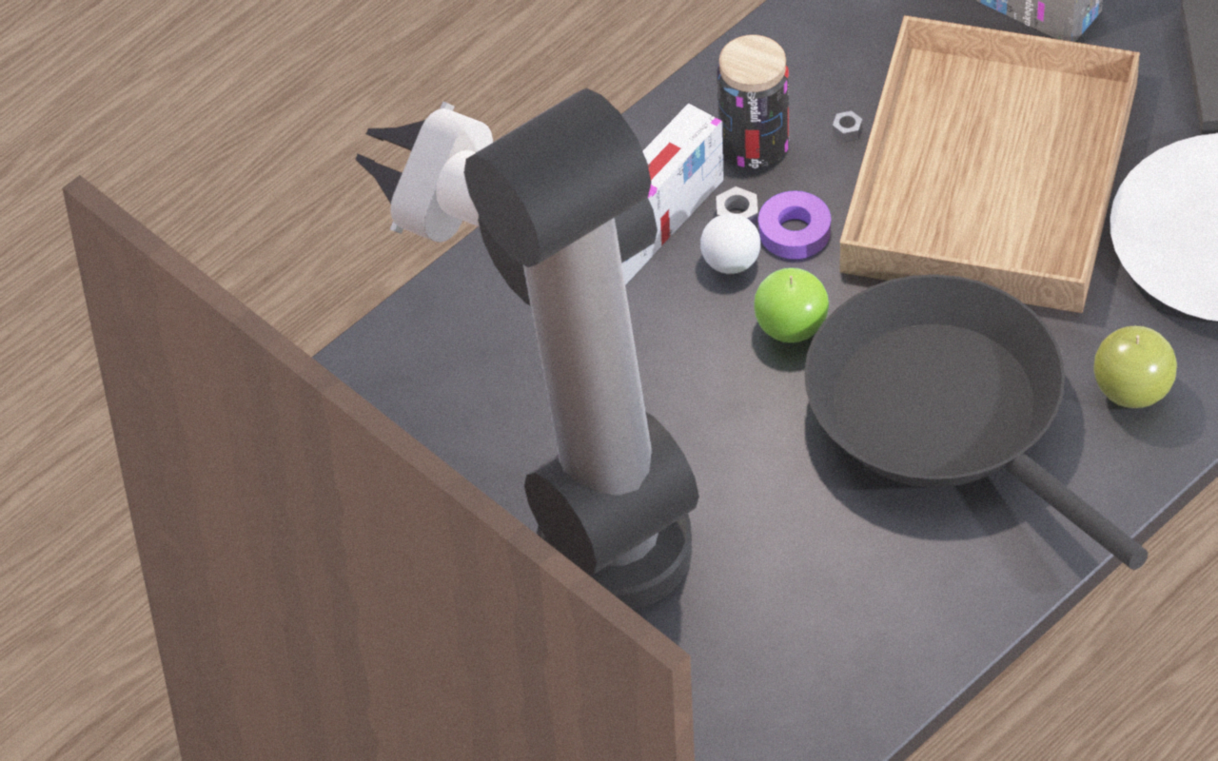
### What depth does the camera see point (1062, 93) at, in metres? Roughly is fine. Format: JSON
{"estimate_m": 4.3}

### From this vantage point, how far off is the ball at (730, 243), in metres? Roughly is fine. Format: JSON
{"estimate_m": 4.2}

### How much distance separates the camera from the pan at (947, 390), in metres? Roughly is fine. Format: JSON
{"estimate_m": 4.1}

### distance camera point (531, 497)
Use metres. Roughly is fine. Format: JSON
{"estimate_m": 3.9}

